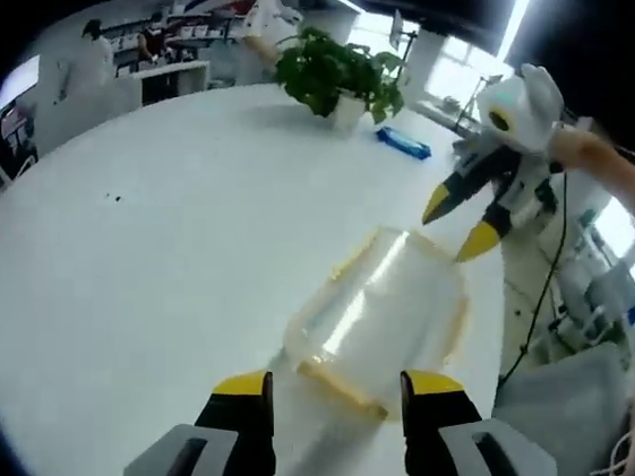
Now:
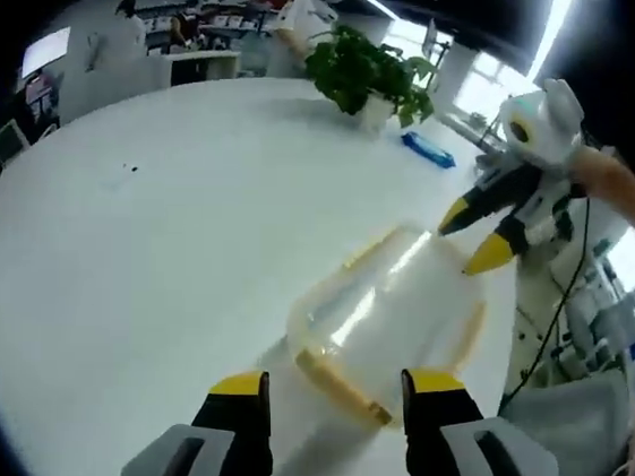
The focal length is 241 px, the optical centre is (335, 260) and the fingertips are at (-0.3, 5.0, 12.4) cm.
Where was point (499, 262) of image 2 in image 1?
[487, 247]
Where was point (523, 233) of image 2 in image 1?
[508, 218]
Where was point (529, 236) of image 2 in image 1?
[514, 221]
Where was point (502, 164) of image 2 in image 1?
[479, 148]
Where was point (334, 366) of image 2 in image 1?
[331, 373]
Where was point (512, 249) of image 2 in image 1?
[499, 234]
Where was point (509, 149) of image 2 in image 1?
[485, 131]
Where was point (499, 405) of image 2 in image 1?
[496, 391]
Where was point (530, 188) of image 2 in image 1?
[510, 171]
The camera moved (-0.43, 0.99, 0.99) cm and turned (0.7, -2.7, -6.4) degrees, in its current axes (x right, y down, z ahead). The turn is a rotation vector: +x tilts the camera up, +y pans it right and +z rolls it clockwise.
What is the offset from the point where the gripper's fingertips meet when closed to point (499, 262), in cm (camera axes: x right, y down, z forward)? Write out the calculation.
Same point in image 1: (487, 247)
Lens distortion: too large to triangulate
Estimated depth ≈ 17.3 cm
Right of the camera ≈ 14.2 cm
Down from the camera ≈ 0.2 cm
From the fingertips = (right, down, depth) − fingertips = (14.2, 0.2, 17.3) − (-0.3, 5.0, 12.4) = (14.5, -4.8, 4.9) cm
Between the fingers? no
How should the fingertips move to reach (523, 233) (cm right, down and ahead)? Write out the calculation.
Same point in image 1: (508, 218)
Lens distortion: too large to triangulate
Estimated depth ≈ 15.9 cm
Right of the camera ≈ 16.1 cm
Down from the camera ≈ -2.3 cm
From the fingertips = (right, down, depth) − fingertips = (16.1, -2.3, 15.9) − (-0.3, 5.0, 12.4) = (16.4, -7.3, 3.5) cm
Between the fingers? no
